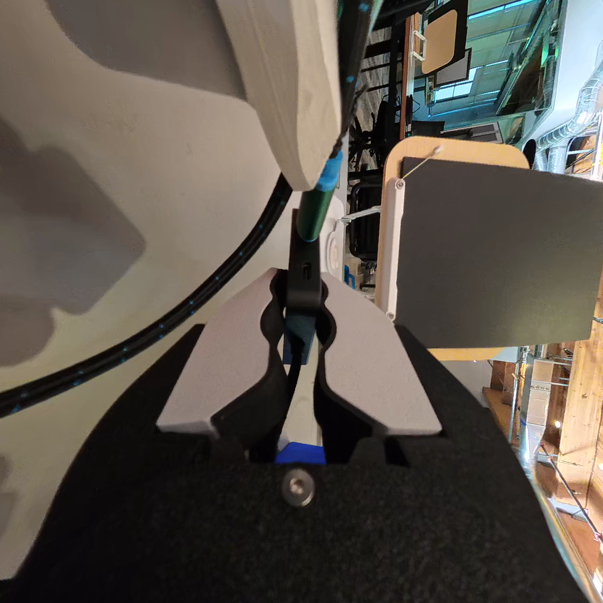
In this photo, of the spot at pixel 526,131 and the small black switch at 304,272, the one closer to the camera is the small black switch at 304,272.
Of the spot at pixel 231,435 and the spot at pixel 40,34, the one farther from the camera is the spot at pixel 40,34.
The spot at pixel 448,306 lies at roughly 0.434m from the camera.
